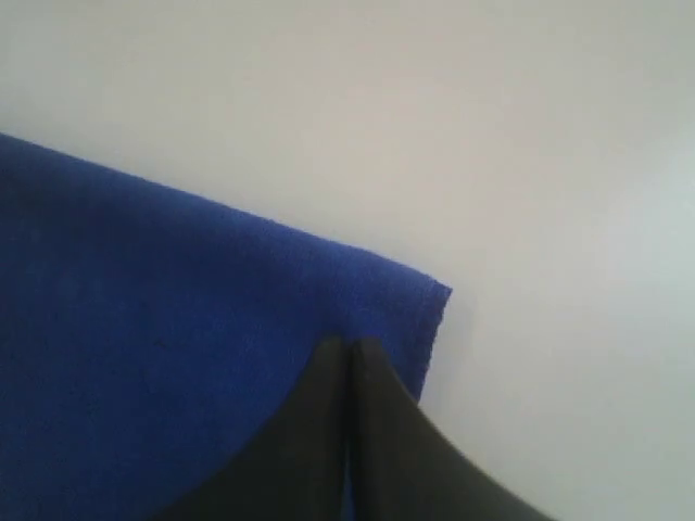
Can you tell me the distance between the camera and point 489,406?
0.562 ft

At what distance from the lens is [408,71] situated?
21.3 centimetres

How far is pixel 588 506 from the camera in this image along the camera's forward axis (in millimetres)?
163

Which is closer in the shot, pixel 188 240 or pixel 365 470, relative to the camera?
pixel 365 470

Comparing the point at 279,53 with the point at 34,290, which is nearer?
the point at 34,290

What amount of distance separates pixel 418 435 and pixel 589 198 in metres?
0.149

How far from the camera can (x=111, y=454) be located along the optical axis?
15.5 cm

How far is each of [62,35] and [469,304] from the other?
0.607 feet

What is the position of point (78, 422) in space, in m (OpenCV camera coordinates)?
(-0.078, 0.054, 0.157)

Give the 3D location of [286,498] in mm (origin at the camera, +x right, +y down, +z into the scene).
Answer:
(-7, 30, 62)

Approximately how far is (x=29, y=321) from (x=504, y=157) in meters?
0.170

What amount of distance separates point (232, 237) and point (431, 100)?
0.311ft

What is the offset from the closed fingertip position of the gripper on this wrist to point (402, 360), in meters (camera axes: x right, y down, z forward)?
(0.017, 0.005, 0.041)

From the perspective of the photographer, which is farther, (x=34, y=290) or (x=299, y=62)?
(x=299, y=62)

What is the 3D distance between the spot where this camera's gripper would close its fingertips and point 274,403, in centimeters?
4.8

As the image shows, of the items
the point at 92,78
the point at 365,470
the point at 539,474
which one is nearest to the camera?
the point at 365,470

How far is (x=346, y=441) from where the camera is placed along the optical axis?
0.099 m

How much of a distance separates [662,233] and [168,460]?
0.595 ft

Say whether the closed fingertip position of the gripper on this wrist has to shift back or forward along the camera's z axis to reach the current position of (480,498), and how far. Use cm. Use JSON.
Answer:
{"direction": "back", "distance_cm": 5.7}

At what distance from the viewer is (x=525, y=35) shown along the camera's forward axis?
221 millimetres

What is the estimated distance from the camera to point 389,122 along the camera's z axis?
204 millimetres

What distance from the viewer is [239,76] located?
0.208 meters

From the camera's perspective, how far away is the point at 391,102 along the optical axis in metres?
0.207

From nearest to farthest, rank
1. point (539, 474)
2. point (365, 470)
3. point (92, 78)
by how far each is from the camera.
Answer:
point (365, 470), point (539, 474), point (92, 78)

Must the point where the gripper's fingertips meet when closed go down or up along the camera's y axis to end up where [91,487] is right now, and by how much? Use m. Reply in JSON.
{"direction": "down", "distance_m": 0.038}

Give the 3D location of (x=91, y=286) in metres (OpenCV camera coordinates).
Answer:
(-0.080, 0.015, 0.170)

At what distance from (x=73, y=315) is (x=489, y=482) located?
143 millimetres
